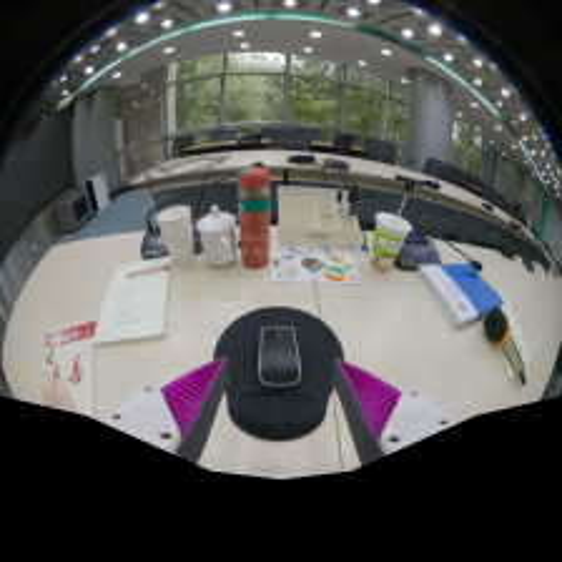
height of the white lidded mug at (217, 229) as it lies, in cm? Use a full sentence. The white lidded mug at (217, 229) stands 11.8 cm high.
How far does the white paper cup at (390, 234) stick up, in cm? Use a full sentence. The white paper cup at (390, 234) stands 13.4 cm high.
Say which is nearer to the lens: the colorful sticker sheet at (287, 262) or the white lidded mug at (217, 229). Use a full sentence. The nearer to the camera, of the colorful sticker sheet at (287, 262) and the white lidded mug at (217, 229), is the white lidded mug.
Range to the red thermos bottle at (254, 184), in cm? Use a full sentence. Relative to the camera, the red thermos bottle at (254, 184) sits at a depth of 38.7 cm.
